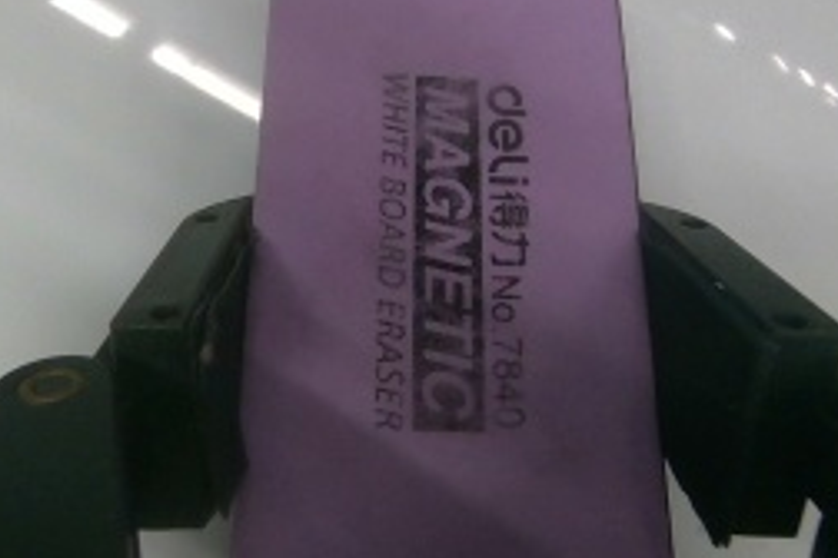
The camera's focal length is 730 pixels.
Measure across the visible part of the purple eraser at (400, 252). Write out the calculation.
Physical span: about 4.3 cm
Edges: (257, 252), (636, 252)
Apparent span = 636 - 257 = 379 px
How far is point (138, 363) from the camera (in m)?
0.065
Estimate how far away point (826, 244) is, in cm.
12.9
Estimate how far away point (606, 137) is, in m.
0.085
